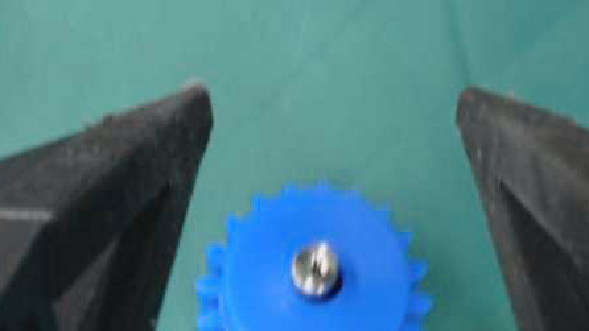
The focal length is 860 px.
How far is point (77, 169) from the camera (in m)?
0.10
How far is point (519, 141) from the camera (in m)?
0.12
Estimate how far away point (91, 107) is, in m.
0.29
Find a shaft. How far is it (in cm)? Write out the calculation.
Location: (313, 268)
Opposite edges: (315, 241), (315, 297)
Size in pixels = 297 - 241 = 56 px
Physical size: about 1.4 cm
Depth = focal length * physical size / size in pixels = 860 * 1.4 / 56 = 21.5 cm
